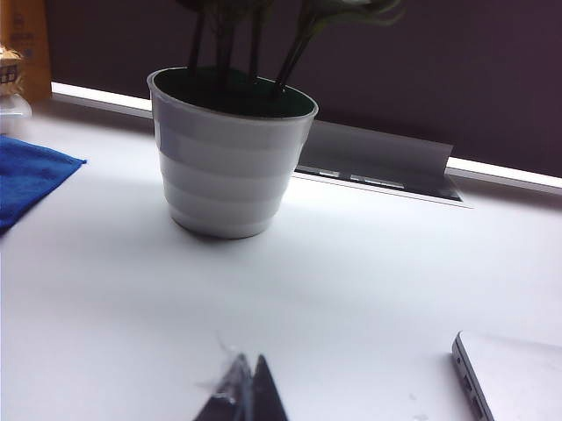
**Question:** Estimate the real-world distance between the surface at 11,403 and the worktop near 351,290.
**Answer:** 0.256 m

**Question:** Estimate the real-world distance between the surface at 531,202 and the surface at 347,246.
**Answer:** 0.396 m

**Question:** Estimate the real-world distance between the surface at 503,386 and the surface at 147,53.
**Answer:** 0.629 m

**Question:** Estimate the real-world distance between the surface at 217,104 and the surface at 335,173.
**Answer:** 0.254 m

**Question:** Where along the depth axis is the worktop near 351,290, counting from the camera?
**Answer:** 0.361 m

